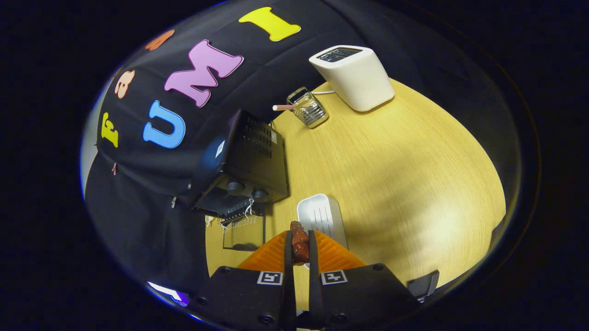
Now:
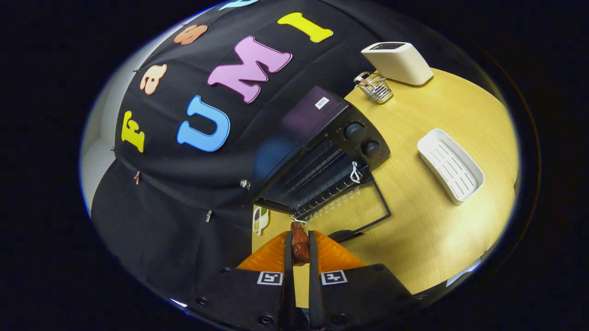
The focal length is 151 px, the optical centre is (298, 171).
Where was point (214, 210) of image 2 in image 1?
[178, 197]
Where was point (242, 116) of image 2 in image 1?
[196, 118]
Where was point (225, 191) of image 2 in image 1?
[186, 180]
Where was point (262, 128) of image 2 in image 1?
[213, 130]
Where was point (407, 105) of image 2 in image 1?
[334, 137]
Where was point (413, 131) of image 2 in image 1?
[320, 173]
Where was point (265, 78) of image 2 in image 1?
[215, 83]
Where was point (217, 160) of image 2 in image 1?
[177, 154]
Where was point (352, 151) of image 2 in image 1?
[242, 195]
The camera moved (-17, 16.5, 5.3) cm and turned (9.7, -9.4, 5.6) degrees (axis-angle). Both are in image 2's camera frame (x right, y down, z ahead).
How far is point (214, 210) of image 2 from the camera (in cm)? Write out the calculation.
Same point in image 1: (178, 197)
Lens distortion: too large to triangulate
Depth by eye ≈ 90.0 cm
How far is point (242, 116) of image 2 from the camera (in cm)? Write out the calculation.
Same point in image 1: (196, 118)
Lens distortion: too large to triangulate
Depth by eye ≈ 67.4 cm
